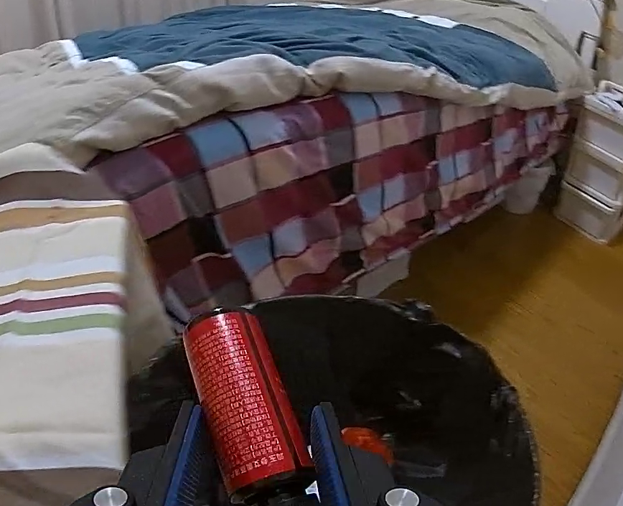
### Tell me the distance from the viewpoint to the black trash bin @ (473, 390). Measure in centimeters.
30.0 cm.

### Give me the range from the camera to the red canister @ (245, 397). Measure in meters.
0.105 m.

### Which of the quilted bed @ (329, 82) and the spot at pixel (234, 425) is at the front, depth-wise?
The spot at pixel (234, 425).

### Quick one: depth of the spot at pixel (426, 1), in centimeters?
158.7 cm.

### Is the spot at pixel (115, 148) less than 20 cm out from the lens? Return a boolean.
False

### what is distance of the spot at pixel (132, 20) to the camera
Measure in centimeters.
184.2 cm.

